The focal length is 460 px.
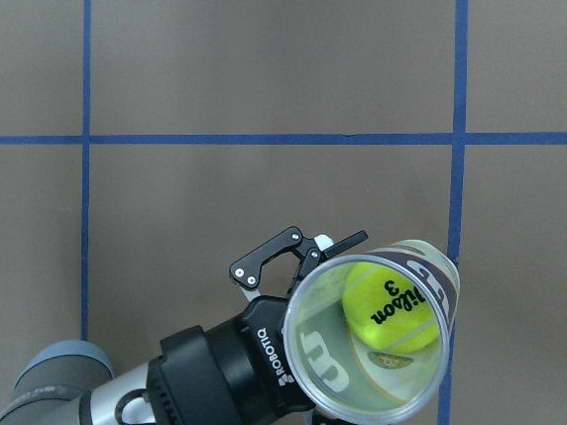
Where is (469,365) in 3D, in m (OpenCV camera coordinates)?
(0.160, 0.131, 0.393)

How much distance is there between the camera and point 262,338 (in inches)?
10.67

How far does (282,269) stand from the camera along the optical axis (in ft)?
1.472

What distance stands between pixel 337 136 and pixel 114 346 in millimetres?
346

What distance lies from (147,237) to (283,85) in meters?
0.220

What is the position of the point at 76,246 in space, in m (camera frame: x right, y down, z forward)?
(-0.241, 0.039, 0.539)

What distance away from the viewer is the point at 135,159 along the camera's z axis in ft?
1.650

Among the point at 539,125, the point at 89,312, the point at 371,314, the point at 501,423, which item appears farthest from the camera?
the point at 89,312

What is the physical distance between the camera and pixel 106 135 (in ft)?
1.689

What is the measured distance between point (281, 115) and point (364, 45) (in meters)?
0.100

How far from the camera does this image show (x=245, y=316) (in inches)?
10.92

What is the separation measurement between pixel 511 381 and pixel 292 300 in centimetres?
25.1

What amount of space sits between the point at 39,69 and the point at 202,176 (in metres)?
0.255

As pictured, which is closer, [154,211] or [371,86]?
[371,86]

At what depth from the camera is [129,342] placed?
520 millimetres

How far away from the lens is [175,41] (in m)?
0.476

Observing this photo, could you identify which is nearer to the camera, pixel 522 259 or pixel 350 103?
pixel 522 259

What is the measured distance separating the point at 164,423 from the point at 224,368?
0.043 metres

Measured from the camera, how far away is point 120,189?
0.512m

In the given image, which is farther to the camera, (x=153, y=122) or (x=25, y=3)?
(x=25, y=3)

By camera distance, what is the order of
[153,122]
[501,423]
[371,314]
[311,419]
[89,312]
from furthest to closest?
[89,312], [153,122], [501,423], [311,419], [371,314]

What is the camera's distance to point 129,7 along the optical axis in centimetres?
49.4

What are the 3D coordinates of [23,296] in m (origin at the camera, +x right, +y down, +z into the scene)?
(-0.322, 0.104, 0.574)
